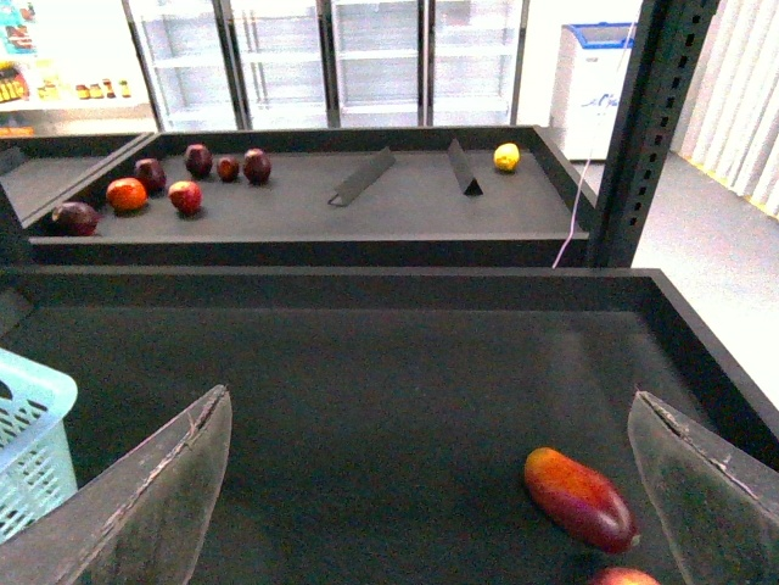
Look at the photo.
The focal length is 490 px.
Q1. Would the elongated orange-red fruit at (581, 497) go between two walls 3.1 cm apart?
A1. No.

